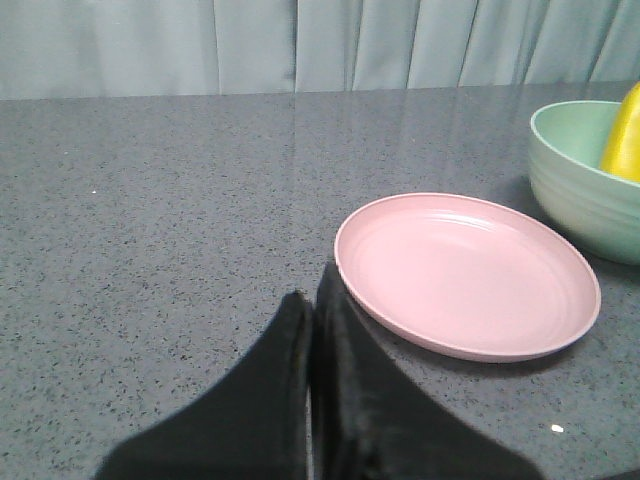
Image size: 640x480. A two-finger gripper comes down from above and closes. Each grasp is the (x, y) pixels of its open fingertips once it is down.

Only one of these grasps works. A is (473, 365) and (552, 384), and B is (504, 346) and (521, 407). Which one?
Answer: B

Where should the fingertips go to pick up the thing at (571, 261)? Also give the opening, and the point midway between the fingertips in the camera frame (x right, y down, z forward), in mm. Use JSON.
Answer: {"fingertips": [[395, 369], [414, 299]], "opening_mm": 70, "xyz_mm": [59, 79, 340]}

